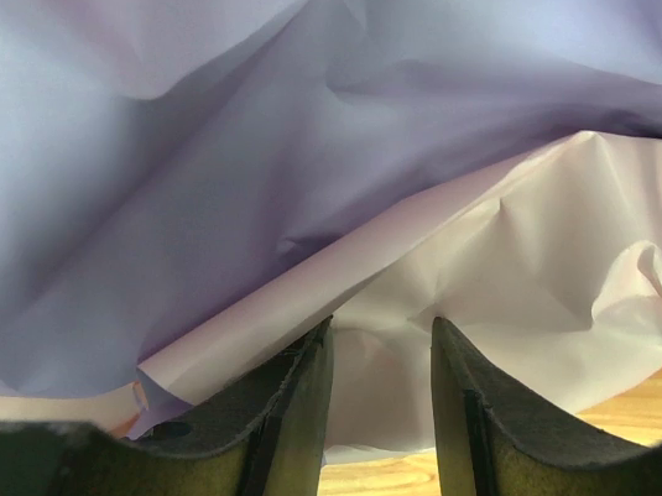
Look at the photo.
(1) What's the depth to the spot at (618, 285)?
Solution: The range from the camera to the spot at (618, 285) is 12.6 centimeters.
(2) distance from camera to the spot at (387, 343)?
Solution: The scene depth at the spot at (387, 343) is 14.8 centimeters.
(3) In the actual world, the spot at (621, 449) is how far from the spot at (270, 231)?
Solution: The distance of the spot at (621, 449) from the spot at (270, 231) is about 8.4 centimeters.
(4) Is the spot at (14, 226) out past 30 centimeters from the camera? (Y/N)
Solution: N
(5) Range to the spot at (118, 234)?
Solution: The camera sees the spot at (118, 234) at a depth of 11.8 centimeters.
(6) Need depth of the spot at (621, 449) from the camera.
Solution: Seen from the camera, the spot at (621, 449) lies at a depth of 6.2 centimeters.
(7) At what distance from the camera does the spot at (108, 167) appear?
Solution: The spot at (108, 167) lies at roughly 11.0 centimeters from the camera.
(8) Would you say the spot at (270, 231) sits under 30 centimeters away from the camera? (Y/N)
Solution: Y
